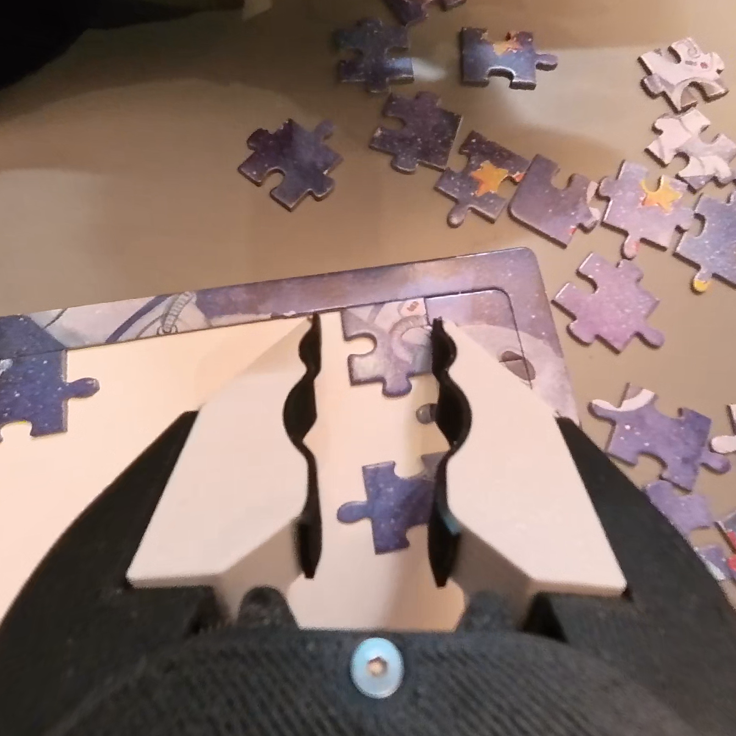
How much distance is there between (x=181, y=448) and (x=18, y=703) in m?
0.04

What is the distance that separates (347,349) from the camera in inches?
6.12

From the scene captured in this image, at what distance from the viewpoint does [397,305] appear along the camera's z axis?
0.16m

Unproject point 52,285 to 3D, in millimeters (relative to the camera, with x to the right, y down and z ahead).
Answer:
(-110, -29, 158)

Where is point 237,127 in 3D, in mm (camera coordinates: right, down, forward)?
(-51, -95, 174)

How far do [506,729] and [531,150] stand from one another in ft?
0.62

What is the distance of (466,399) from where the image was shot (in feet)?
0.32

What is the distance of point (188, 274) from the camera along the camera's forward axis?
0.16 m

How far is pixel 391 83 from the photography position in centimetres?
18.1

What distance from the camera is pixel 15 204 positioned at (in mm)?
164

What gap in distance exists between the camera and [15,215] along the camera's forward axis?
16.3 centimetres

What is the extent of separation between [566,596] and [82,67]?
0.779ft

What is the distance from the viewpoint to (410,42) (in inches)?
7.31

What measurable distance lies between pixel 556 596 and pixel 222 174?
0.564ft

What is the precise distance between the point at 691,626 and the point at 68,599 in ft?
0.27

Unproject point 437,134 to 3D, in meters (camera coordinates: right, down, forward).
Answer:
(0.028, -0.094, 0.175)

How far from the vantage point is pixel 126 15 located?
18.3 cm
